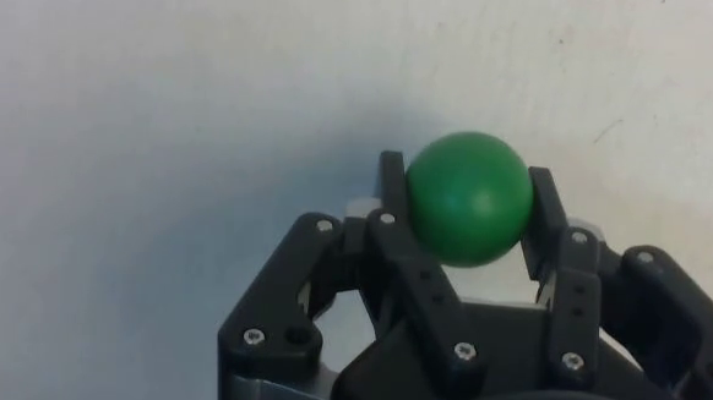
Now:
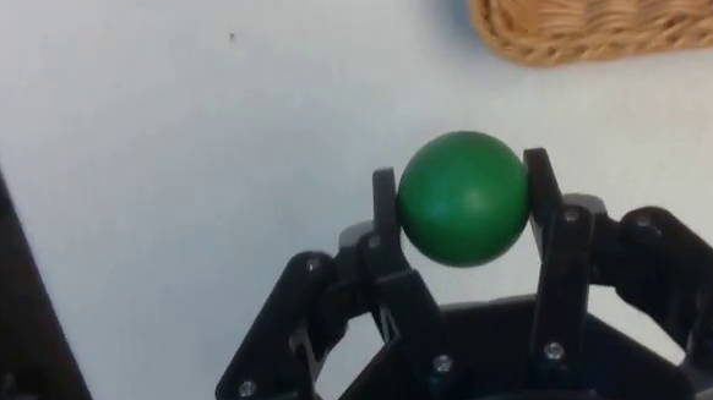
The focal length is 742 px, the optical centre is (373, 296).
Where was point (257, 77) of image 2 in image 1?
out of view
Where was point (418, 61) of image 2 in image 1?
out of view
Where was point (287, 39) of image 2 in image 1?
out of view
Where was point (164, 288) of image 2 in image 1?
out of view
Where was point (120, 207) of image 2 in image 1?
out of view
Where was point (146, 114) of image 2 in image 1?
out of view
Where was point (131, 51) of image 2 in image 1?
out of view
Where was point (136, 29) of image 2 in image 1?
out of view
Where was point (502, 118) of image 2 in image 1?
out of view
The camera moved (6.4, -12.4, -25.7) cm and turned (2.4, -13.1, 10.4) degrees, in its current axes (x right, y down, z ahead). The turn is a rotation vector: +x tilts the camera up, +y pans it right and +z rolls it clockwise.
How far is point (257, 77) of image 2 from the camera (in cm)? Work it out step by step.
Same point in image 1: out of view, so can't triangulate
Estimated depth ≈ 43.5 cm
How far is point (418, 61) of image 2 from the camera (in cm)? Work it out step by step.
Same point in image 1: out of view, so can't triangulate
Estimated depth ≈ 42.2 cm
